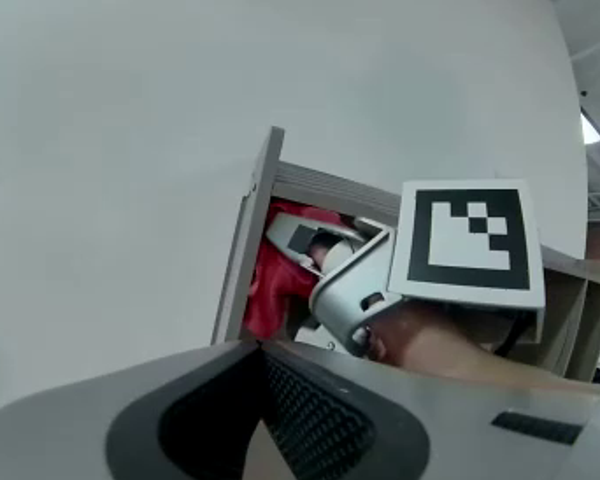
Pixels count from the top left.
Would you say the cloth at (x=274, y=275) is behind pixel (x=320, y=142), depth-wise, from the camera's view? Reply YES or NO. NO
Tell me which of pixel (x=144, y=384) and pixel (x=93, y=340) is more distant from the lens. Pixel (x=93, y=340).
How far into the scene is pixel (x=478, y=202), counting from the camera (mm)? About 115 mm from the camera.
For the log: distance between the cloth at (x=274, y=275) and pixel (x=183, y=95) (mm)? Looks like 285 mm.
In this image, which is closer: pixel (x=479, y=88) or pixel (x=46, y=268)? Pixel (x=46, y=268), by the look of it.
